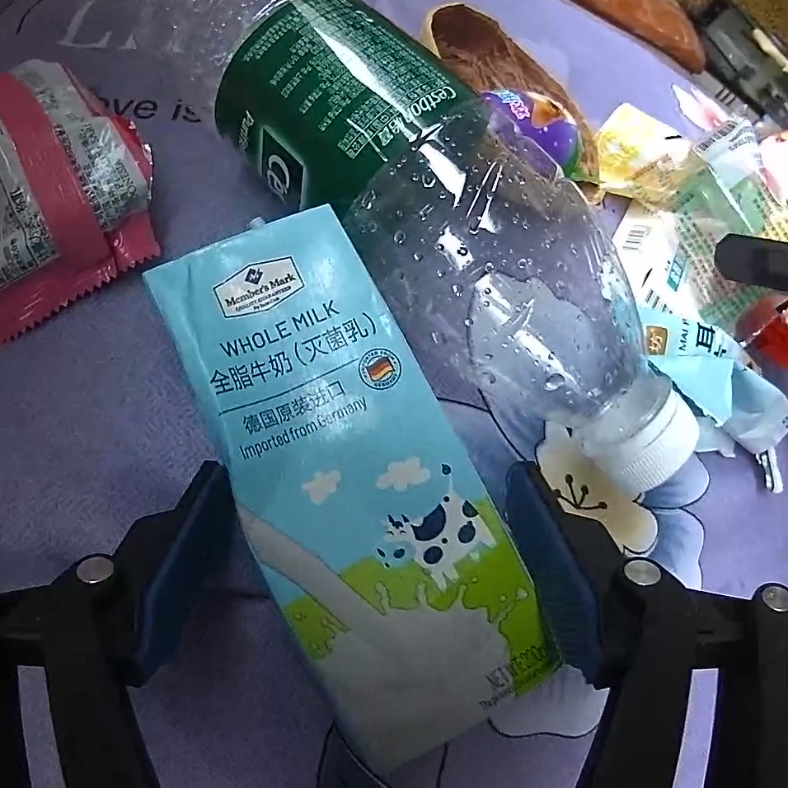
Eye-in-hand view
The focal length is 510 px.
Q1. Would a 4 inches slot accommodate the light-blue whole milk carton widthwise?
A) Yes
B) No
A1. A

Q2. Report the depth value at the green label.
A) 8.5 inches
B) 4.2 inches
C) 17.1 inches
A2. B

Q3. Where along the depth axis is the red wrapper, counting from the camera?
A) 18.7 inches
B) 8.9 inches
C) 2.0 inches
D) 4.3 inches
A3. D

